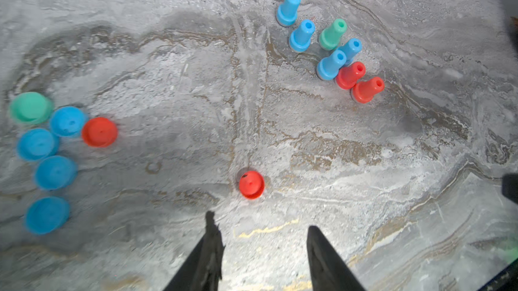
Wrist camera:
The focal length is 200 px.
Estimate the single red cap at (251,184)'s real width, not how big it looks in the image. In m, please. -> Looks like 0.027 m.
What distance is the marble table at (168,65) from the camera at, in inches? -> Approximately 8.4 in.
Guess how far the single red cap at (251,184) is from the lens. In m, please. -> Estimated at 0.205 m.
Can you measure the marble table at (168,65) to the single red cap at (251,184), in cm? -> Looks like 14.8 cm.
